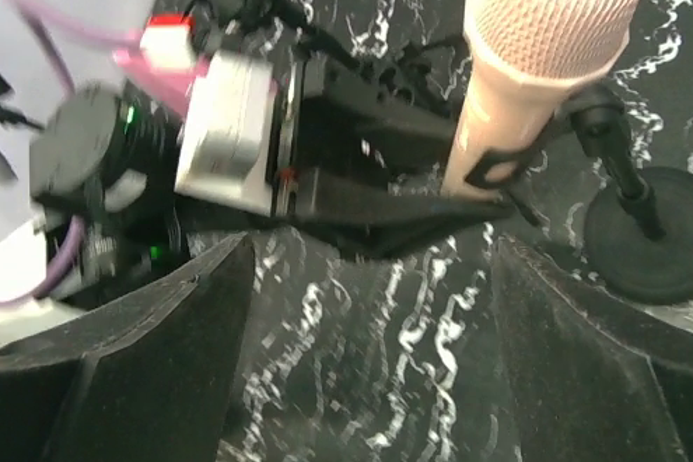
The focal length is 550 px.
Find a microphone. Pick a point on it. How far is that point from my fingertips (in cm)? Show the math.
Where the fingertips would meet: pixel (370, 246), depth ≈ 14.9 cm
Microphone: pixel (550, 3), depth ≈ 16.5 cm
Forward = object depth - fingertip depth = 16.5 - 14.9 = 1.6 cm
Right of the fingertips ≈ 5.4 cm
Down from the fingertips ≈ -7.1 cm
Distance = √(forward² + right² + down²) = √(1.6² + 5.4² + (-7.1)²) = 9.1 cm
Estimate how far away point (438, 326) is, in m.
0.538
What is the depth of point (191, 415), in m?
0.100
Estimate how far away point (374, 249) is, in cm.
30.0
